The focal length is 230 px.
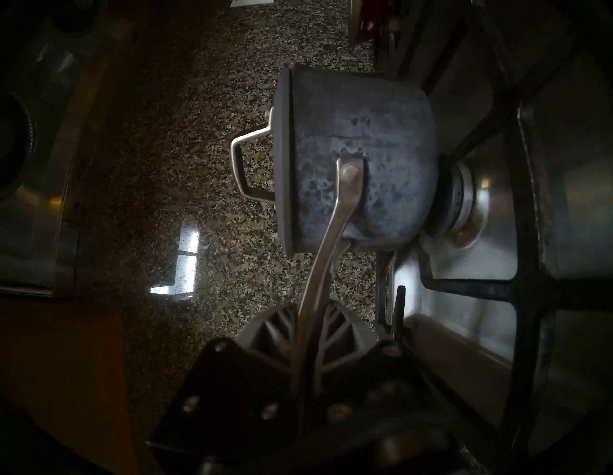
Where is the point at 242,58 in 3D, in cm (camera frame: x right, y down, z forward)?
(-13.2, -37.7, 43.7)

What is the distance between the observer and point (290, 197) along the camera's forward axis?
0.137 meters

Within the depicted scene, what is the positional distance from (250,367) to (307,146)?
111 mm

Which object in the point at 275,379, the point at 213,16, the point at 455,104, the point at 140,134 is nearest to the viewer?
the point at 275,379

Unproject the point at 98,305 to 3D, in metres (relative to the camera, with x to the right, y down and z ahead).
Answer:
(-0.404, 0.129, 0.387)

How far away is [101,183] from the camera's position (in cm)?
41.8

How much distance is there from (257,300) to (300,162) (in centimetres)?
29.0

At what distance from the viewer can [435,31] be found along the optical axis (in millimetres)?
141

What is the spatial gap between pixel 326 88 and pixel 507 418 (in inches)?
7.29

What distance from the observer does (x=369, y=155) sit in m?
0.128

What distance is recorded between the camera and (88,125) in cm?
39.5

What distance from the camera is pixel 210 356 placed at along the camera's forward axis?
7.4cm

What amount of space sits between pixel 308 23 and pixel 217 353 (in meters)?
0.634

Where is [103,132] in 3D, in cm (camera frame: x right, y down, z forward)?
(-43.8, -22.9, 41.8)

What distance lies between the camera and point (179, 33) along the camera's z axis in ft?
1.521

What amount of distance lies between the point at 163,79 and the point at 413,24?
0.518m

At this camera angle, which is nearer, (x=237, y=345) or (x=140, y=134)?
(x=237, y=345)

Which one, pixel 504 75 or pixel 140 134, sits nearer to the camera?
pixel 504 75

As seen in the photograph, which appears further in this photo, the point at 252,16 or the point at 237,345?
the point at 252,16

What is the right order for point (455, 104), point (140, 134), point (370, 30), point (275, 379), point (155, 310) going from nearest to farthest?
point (275, 379), point (455, 104), point (370, 30), point (155, 310), point (140, 134)

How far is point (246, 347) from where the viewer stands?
0.080 m

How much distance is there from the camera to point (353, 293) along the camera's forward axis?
363 mm

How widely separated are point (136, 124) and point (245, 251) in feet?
1.218
